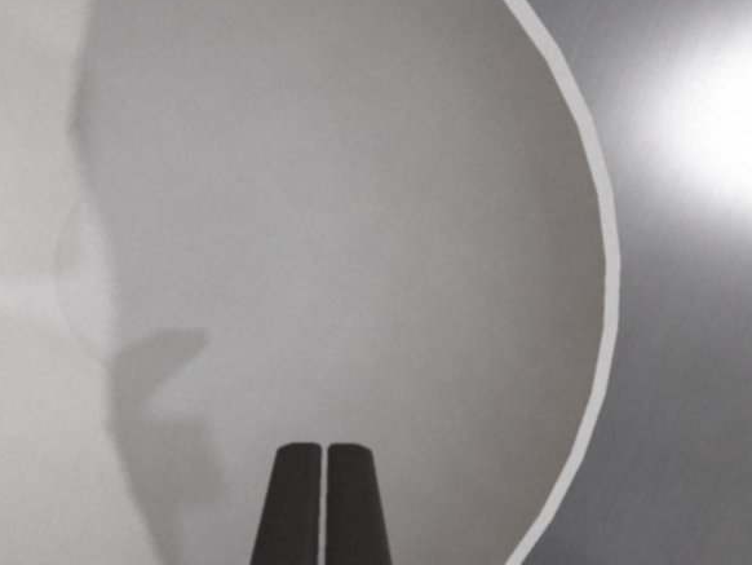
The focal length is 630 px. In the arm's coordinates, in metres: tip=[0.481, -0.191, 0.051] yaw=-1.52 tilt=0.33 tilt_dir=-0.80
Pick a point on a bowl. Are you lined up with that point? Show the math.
Bowl: pixel (256, 248)
Where the gripper would land: (250, 304)
Gap right in the picture ≈ 0.002 m
Gap up in the picture ≈ 0.014 m
Picture right, in the arm's axes = (cos(yaw), sin(yaw)) = (cos(-1.52), sin(-1.52)) = (0.051, -0.999)
Picture up, in the arm's axes = (-sin(yaw), cos(yaw)) = (0.999, 0.051)
Move = gap right · picture right + gap up · picture up = 0.002 · (0.051, -0.999) + 0.014 · (0.999, 0.051) = (0.014, -0.001) m
Target = tip + move = (0.481, -0.191) + (0.014, -0.001) = (0.495, -0.192) m
Length of the move = √(0.014² + (-0.001)²) = 0.014 m
Lined up (within 0.02 m)? 0.014 < 0.02, so yes
